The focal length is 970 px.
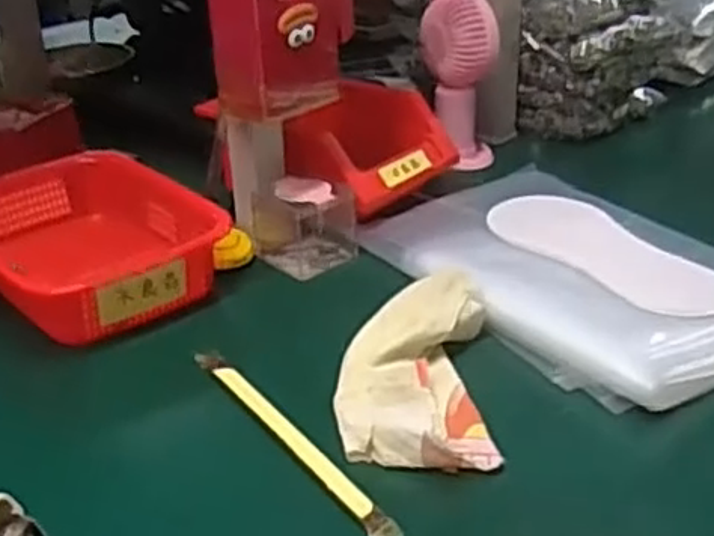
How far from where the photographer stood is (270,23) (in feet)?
2.070

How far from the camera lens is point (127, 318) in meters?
0.645

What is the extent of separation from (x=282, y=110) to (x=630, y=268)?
0.259 metres

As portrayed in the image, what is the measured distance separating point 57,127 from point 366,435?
488mm

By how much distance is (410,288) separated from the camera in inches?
24.72

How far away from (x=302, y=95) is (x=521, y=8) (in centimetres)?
36.4

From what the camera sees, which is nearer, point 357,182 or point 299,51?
point 299,51

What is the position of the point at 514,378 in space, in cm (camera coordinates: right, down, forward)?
(9.5, 6.7, 59.1)

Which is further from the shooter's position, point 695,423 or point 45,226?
point 45,226

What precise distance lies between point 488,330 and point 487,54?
1.051ft

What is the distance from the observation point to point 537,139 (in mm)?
969

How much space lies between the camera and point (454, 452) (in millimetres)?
507

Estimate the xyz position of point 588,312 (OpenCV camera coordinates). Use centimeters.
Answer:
(14.3, 2.8, 61.2)

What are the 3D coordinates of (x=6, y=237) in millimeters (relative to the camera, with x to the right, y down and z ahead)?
(-278, -25, 760)

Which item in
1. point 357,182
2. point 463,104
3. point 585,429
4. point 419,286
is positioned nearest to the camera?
point 585,429

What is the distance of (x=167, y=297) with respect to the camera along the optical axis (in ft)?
2.169

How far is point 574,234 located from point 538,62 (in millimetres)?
277

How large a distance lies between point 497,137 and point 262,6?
0.389 metres

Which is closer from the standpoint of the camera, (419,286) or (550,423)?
(550,423)

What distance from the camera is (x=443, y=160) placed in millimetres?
818

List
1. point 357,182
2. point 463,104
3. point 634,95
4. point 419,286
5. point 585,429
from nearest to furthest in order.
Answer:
point 585,429 < point 419,286 < point 357,182 < point 463,104 < point 634,95

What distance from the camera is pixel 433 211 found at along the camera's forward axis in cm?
79.0

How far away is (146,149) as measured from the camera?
1.058 metres
